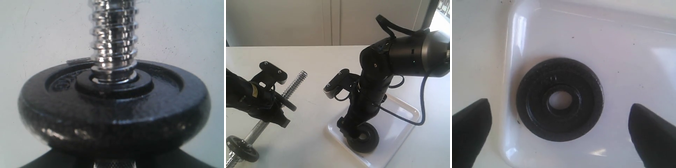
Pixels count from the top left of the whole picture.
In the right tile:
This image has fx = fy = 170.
will need to grip the black plate seen at (560,100), how wide is it
roughly 9.1 centimetres
For this image, determine the depth of the white tray seen at (627,45).
roughly 18.2 centimetres
what depth is the black plate seen at (560,100) at
roughly 18.7 centimetres
